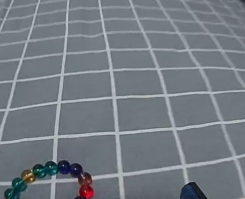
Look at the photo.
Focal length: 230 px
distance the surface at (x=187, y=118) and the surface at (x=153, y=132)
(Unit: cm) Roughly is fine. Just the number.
4
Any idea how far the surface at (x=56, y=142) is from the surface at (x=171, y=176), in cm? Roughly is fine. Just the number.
9
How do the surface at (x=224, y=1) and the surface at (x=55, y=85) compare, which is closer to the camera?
surface at (x=55, y=85)
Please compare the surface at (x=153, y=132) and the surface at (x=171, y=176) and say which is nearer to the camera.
surface at (x=171, y=176)
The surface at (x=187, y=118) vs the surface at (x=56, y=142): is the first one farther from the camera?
yes
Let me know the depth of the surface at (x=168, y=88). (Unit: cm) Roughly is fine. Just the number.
22
